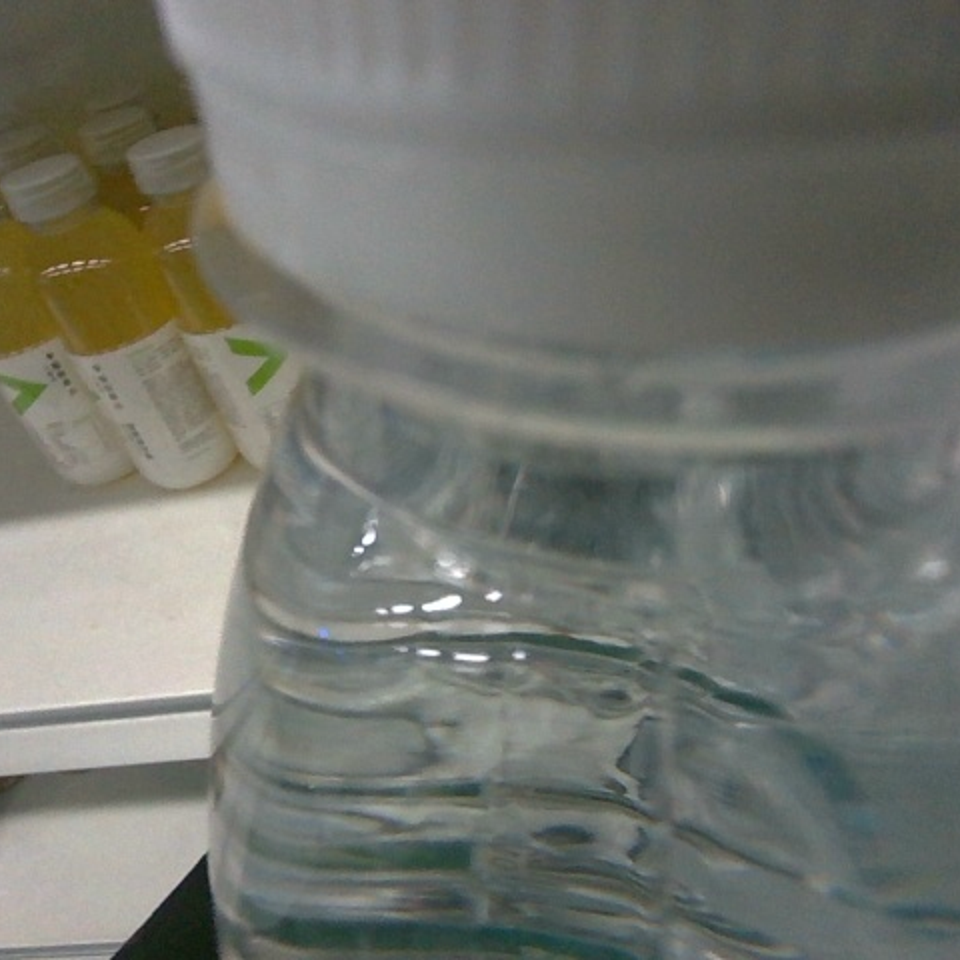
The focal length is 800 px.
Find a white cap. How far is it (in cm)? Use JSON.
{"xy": [51, 189], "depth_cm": 36.9}
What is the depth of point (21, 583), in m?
0.446
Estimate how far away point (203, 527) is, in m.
0.450
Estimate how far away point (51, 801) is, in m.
0.681
